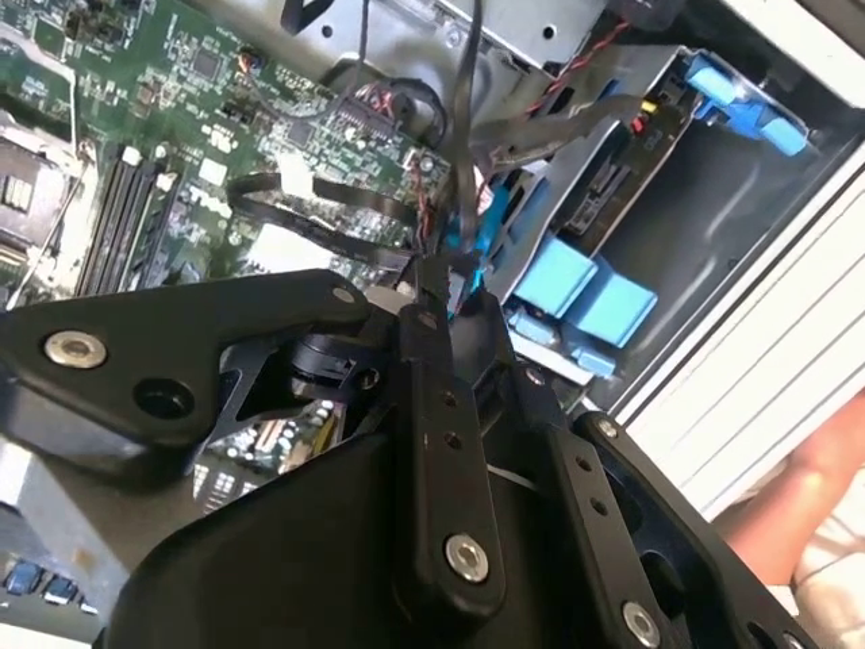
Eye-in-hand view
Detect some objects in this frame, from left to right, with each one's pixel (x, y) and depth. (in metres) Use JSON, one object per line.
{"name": "black memory slot", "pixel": [127, 187], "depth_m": 0.300}
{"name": "black memory slot", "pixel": [150, 241], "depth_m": 0.319}
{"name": "green circuit board", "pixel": [162, 80], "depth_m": 0.288}
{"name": "black flat cable", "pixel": [462, 162], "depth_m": 0.217}
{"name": "blue plastic drive latch", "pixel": [526, 325], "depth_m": 0.209}
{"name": "blue plastic drive latch", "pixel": [557, 275], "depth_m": 0.203}
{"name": "blue plastic drive latch", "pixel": [611, 307], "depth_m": 0.211}
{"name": "blue plastic drive latch", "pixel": [745, 111], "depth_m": 0.189}

